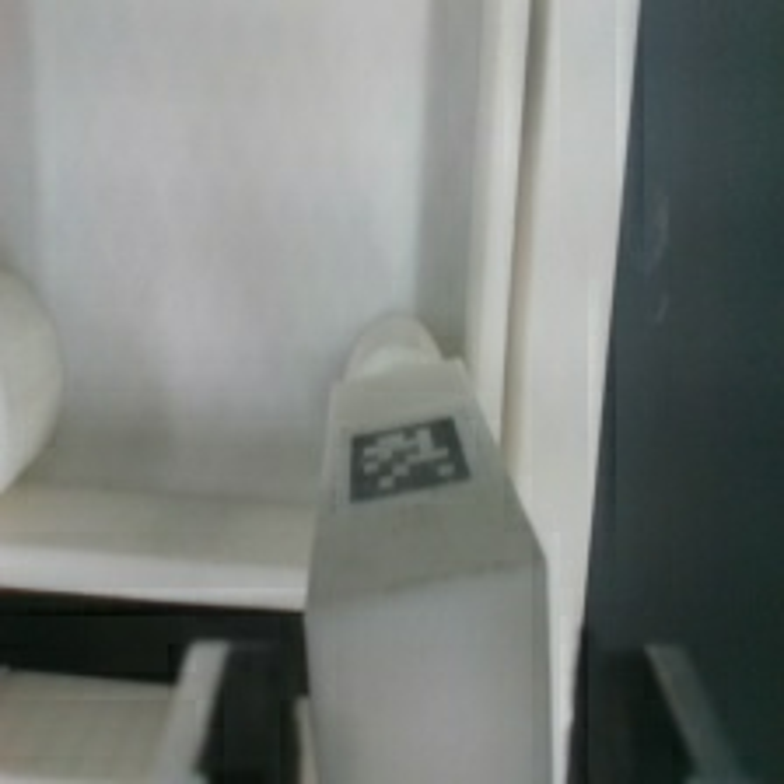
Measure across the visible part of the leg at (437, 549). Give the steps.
Physical size ~ 2.8 cm
Endpoints: (313, 549), (537, 549)
Size in the image = 537 - 313 = 224 px
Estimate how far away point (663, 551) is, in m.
0.173
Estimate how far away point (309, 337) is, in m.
0.160
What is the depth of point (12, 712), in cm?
15.6
